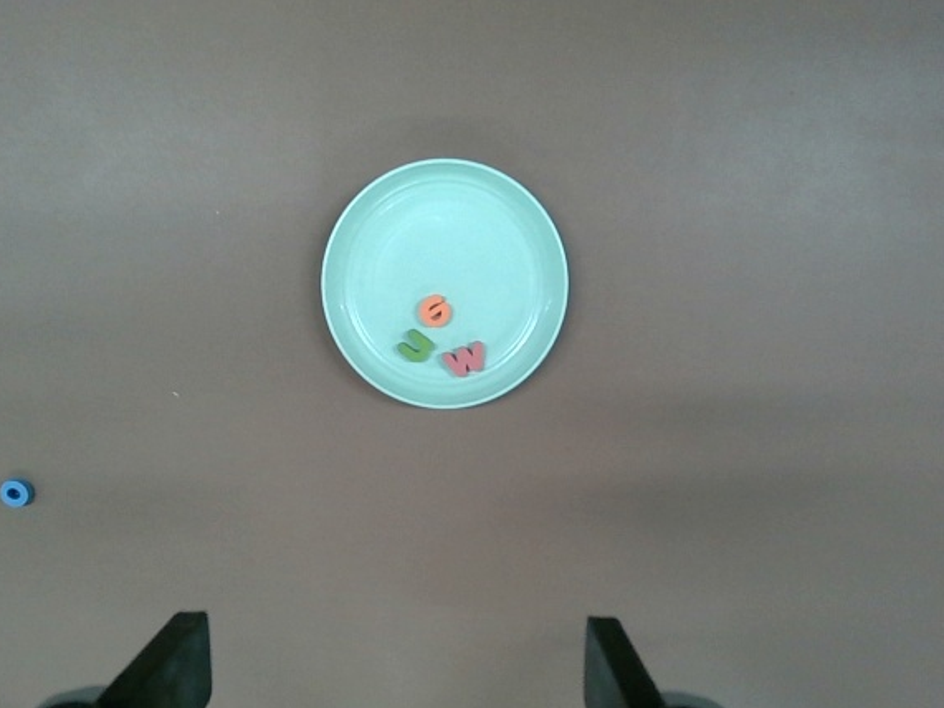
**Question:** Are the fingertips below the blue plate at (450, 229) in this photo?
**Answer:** Yes.

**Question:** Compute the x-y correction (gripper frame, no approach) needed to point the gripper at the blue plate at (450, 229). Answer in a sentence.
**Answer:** You'd move 1.8 cm right and 15.5 cm up.

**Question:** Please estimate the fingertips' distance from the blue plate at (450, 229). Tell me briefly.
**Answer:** Around 41.1 cm, I'd say.

